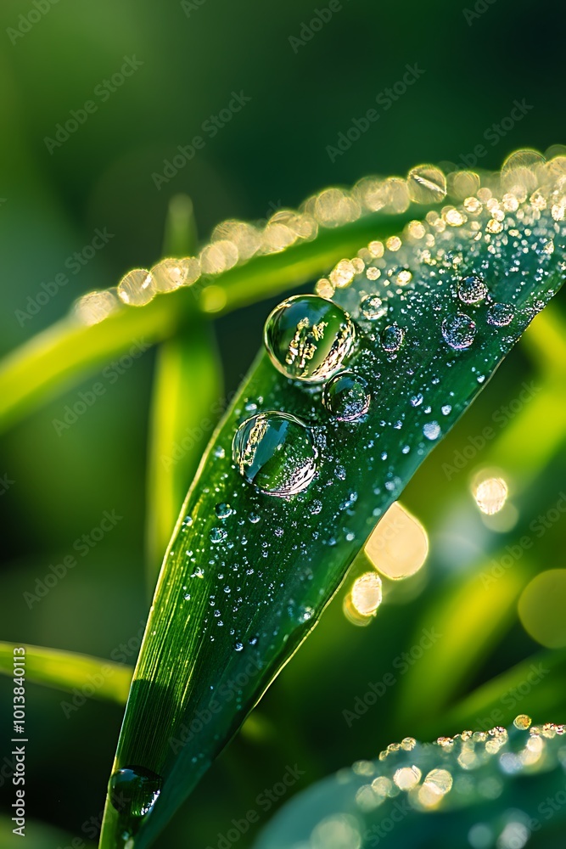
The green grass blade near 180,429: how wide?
3 millimeters
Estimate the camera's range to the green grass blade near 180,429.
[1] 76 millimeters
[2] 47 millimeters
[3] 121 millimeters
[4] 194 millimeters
[2] 47 millimeters
